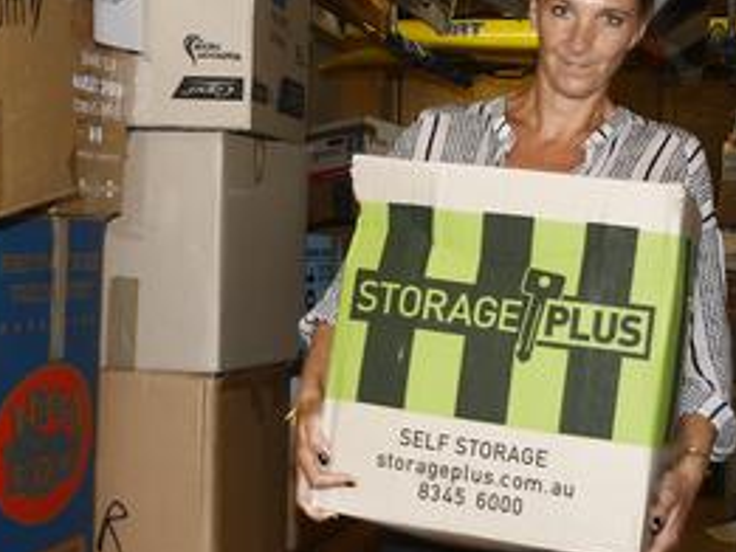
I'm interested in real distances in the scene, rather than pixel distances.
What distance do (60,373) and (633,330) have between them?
87 centimetres

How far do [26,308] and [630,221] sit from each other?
822 mm

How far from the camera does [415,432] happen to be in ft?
6.60

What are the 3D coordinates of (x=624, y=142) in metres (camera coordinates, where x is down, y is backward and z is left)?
(-0.17, -2.32, -0.33)

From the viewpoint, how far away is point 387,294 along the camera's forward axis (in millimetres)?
2050

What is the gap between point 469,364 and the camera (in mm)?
2007

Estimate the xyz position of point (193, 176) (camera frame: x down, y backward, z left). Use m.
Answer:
(-0.16, -2.78, 0.27)

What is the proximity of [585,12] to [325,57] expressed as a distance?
5529mm

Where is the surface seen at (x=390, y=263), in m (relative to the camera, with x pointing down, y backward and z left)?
(-0.01, -2.06, -0.03)

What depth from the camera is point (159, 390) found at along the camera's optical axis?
276 cm

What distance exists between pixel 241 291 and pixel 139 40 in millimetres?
436

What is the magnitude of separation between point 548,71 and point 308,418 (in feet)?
1.82

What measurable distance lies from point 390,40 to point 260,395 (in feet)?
11.0

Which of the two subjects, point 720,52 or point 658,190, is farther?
point 720,52

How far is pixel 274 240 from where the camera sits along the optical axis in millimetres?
3025

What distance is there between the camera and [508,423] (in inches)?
77.9

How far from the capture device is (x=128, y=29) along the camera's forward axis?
8.72ft

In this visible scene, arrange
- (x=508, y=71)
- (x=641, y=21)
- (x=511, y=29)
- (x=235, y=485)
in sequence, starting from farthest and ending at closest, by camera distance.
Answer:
(x=508, y=71) → (x=511, y=29) → (x=235, y=485) → (x=641, y=21)

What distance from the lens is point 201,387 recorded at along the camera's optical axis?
9.01 feet

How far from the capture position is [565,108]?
7.67ft

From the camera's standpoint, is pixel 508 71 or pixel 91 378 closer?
pixel 91 378

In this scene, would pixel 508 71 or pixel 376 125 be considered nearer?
pixel 376 125

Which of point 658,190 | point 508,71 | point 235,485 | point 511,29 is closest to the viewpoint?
point 658,190
